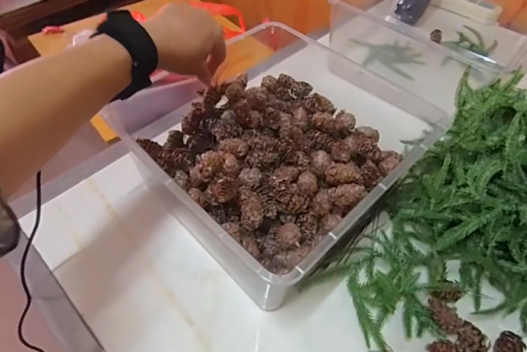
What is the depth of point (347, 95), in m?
0.411
